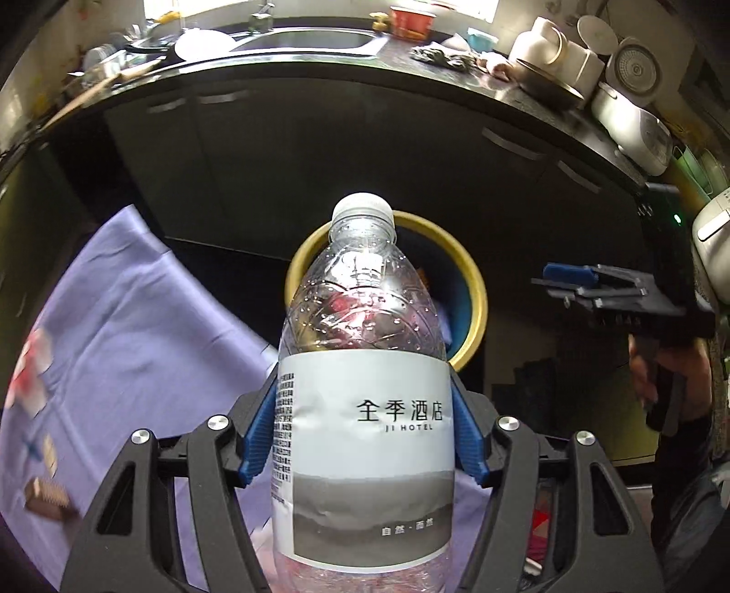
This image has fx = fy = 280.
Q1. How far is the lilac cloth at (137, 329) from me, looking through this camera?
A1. 207 mm

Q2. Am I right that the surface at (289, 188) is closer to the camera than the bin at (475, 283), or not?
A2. no

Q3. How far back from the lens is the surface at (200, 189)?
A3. 719 mm

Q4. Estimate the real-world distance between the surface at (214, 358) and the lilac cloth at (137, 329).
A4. 98 mm

